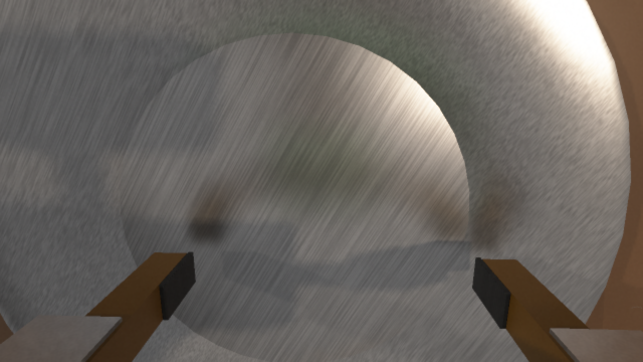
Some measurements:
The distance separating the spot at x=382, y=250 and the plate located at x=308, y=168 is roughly 4.7cm.
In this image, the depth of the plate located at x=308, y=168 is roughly 14.8cm.
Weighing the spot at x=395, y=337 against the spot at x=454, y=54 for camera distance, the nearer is the spot at x=454, y=54.
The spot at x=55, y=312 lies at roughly 15.5cm from the camera.
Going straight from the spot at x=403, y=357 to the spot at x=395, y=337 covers 0.9cm.
